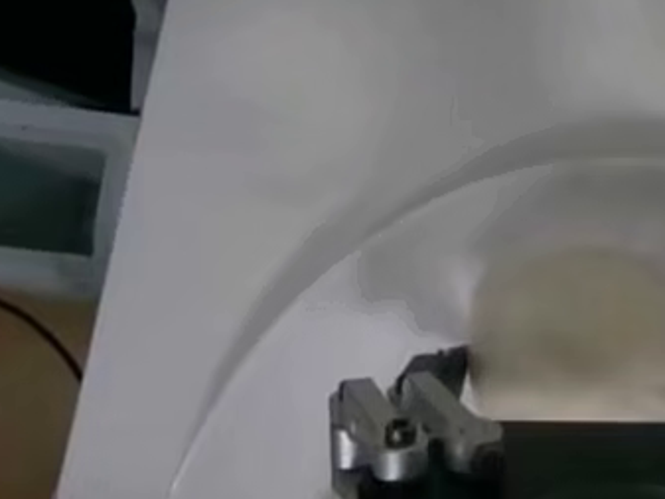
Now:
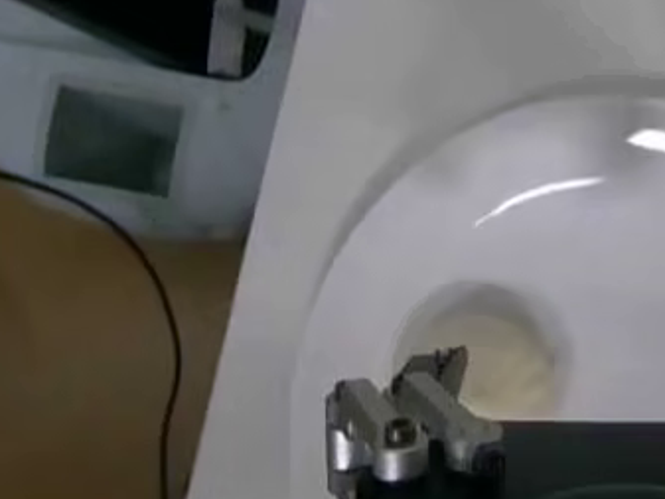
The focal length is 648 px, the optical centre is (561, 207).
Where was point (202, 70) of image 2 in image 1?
[125, 108]
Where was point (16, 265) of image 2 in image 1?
out of view
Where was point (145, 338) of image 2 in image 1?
hidden
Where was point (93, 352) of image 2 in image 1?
[26, 429]
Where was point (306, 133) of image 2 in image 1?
[170, 226]
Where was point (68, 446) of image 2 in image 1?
out of view
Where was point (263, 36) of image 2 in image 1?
hidden
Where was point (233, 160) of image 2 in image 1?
hidden
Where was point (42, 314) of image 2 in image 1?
out of view
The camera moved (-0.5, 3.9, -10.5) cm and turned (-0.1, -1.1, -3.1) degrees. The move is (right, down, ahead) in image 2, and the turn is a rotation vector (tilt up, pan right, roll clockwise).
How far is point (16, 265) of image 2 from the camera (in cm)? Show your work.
Match in image 1: out of view, so can't triangulate
Depth ≈ 102.9 cm
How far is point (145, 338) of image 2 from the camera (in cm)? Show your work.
Match in image 1: hidden, so can't triangulate
Depth ≈ 102.3 cm
